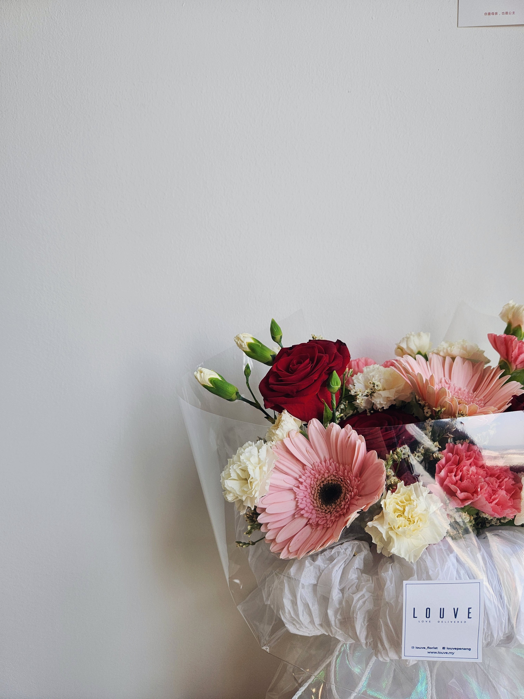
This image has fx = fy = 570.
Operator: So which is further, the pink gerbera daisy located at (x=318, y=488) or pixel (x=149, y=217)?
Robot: pixel (x=149, y=217)
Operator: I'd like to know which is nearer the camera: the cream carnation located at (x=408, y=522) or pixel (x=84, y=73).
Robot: the cream carnation located at (x=408, y=522)
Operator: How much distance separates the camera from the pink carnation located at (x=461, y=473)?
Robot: 41.6 cm
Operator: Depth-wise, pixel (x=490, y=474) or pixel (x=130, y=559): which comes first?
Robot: pixel (x=490, y=474)
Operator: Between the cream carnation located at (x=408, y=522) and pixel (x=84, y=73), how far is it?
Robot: 54.3 cm
